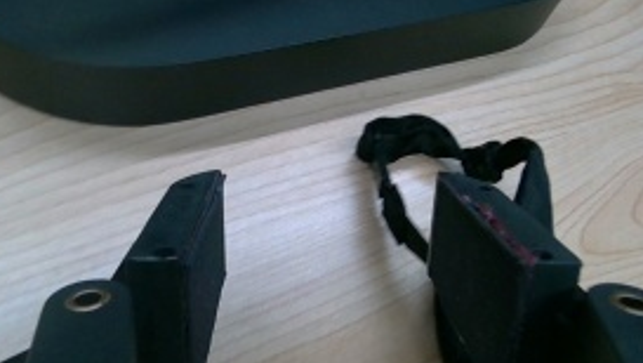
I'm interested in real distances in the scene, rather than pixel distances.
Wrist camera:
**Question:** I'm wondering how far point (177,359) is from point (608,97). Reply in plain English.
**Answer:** About 0.234 m apart.

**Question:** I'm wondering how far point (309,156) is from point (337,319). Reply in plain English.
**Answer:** About 0.060 m apart.

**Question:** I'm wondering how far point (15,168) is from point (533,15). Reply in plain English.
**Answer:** About 0.214 m apart.

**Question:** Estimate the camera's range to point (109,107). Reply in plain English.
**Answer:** The camera is 0.166 m from point (109,107).

